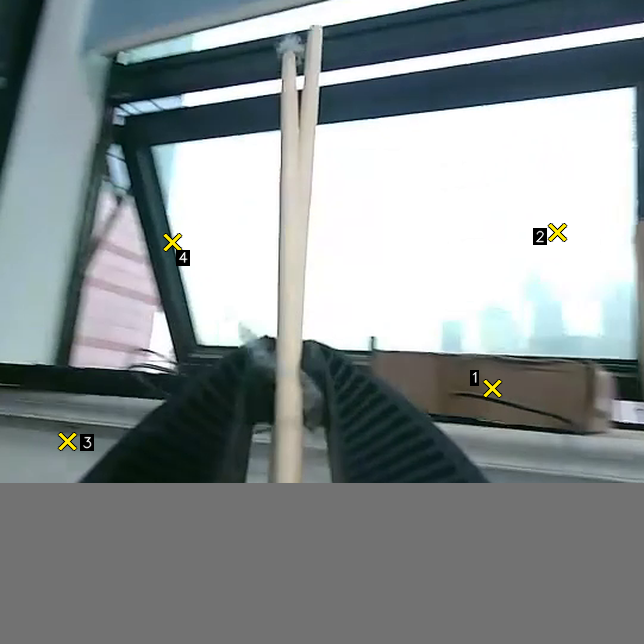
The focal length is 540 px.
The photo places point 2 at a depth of 704 mm.
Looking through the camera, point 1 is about 444 mm away.
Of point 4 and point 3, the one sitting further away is point 4.
